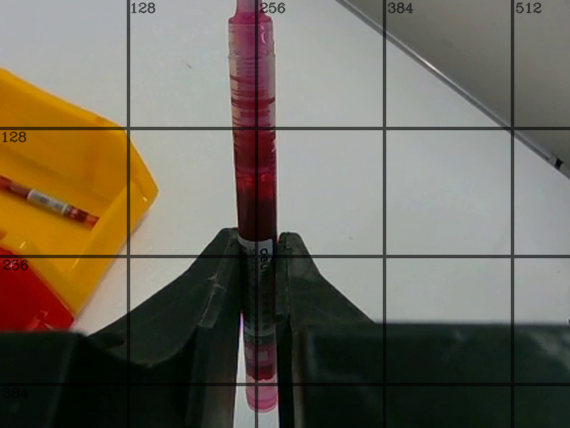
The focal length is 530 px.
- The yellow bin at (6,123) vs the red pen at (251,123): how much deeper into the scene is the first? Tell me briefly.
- Just about 286 mm.
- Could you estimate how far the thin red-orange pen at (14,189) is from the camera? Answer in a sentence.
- That's 396 mm.
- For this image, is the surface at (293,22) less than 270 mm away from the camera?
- No.
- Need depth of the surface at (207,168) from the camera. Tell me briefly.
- Roughly 487 mm from the viewpoint.
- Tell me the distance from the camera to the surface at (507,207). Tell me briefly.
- Looks like 611 mm.
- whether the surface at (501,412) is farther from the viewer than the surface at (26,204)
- No.
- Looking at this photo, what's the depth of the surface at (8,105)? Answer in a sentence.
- It's roughly 382 mm from the lens.
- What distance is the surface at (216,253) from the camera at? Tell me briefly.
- About 124 mm.
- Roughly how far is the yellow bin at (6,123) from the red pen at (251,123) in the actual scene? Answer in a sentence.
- I get 357 mm.
